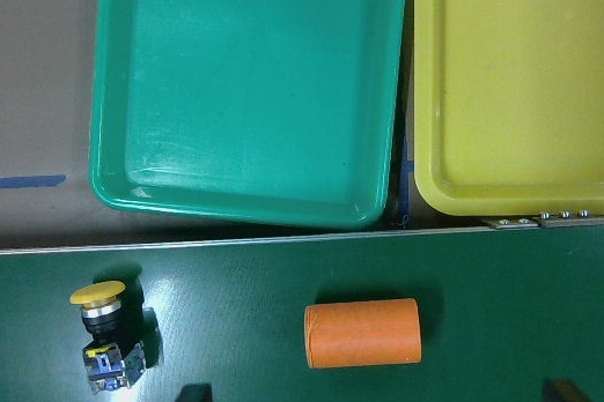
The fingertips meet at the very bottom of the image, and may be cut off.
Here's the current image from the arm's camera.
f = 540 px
Projected onto the approach axis, the distance from the fingertips to the yellow button comes to 23.6 cm.
The separation between the fingertips and the teal tray at [247, 52] measures 36.6 cm.
Relative to the jaws and in their own frame, the yellow tray at [558, 75] is 17.7 cm right, 12.9 cm up and 31.2 cm forward.
With the gripper as reference, the yellow button sits to the left.
